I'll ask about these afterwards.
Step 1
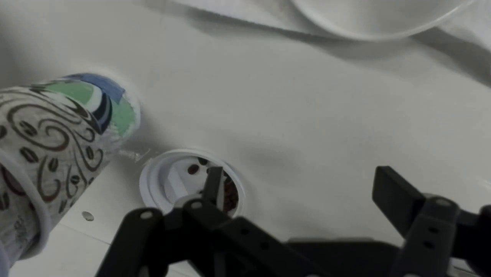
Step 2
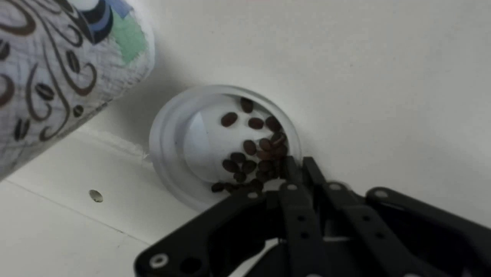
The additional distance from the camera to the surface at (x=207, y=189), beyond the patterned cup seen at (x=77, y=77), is 8.7 cm.
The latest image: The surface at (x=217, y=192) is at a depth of 19.5 cm.
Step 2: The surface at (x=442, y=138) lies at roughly 15.3 cm from the camera.
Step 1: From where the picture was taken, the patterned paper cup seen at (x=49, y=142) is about 13.7 cm away.
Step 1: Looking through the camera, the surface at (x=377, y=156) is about 20.7 cm away.
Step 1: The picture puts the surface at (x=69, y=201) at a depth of 15.0 cm.
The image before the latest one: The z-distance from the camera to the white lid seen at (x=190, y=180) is 24.8 cm.
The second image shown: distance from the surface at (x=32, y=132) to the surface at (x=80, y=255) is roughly 19.5 cm
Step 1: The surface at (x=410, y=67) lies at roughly 17.5 cm from the camera.
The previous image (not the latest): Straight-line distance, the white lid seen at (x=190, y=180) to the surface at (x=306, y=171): 10.0 cm.
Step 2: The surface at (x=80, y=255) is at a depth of 24.3 cm.
